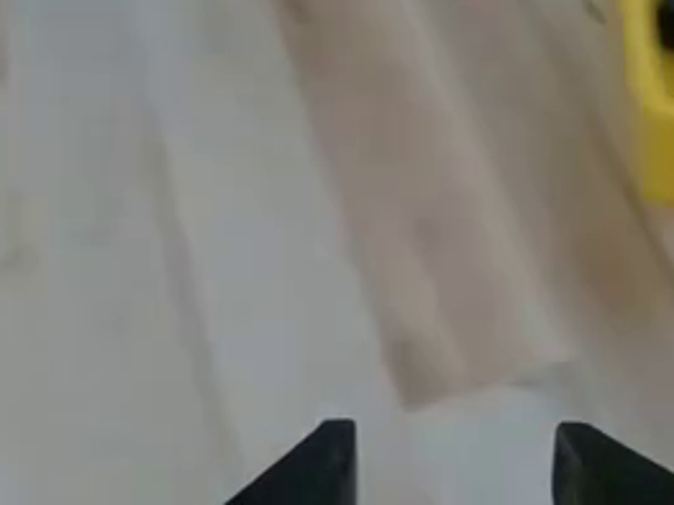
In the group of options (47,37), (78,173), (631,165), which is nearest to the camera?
(631,165)

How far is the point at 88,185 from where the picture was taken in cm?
25.2

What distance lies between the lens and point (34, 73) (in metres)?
0.276

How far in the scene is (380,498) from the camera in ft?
0.644

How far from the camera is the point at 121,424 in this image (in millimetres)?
215

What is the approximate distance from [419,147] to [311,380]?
76mm

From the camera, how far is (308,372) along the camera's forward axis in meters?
0.214

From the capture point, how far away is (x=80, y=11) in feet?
0.940

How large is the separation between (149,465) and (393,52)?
0.464 feet

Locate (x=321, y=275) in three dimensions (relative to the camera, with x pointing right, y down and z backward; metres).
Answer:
(-0.004, 0.007, -0.227)

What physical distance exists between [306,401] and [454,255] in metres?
0.056

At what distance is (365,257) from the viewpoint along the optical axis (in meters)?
0.228

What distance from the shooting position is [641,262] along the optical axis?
0.216 meters

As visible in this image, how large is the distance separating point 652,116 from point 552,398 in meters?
0.071

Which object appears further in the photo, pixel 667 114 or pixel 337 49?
pixel 337 49

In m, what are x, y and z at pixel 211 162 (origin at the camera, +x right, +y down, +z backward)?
(-0.037, -0.026, -0.250)

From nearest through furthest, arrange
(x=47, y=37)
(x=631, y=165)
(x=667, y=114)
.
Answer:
1. (x=667, y=114)
2. (x=631, y=165)
3. (x=47, y=37)

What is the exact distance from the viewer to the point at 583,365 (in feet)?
0.672

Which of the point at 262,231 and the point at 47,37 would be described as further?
the point at 47,37

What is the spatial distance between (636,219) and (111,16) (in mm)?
179

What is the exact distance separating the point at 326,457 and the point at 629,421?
0.129m

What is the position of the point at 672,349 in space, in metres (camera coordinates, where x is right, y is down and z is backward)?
(0.084, 0.024, -0.204)

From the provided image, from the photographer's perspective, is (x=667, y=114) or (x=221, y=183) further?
(x=221, y=183)
